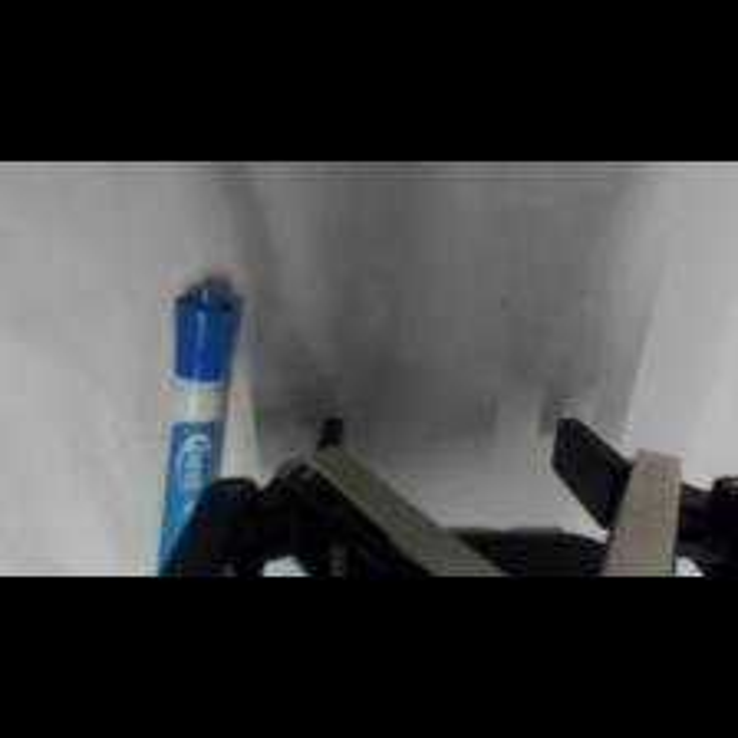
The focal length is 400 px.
The bench seen at (462, 281) further away than the blue pen seen at (196, 433)?
Options: No | Yes
-> Yes
How distant is the bench seen at (462, 281) from the blue pen seen at (196, 433)?
Options: 49 mm | 103 mm | 24 mm | 11 mm
-> 103 mm
farther from camera: the point at (716, 436) or the point at (393, 186)?
Options: the point at (716, 436) | the point at (393, 186)
-> the point at (716, 436)
Tell me the distance between the camera and the point at (166, 420).
Options: 65 mm | 644 mm | 140 mm | 300 mm
-> 140 mm
What's the depth of the point at (77, 532) in this frame?
Options: 149 mm | 44 mm | 99 mm | 66 mm
-> 149 mm
Camera-to-point at (433, 202) range?
Options: 192 mm | 90 mm | 132 mm
-> 132 mm
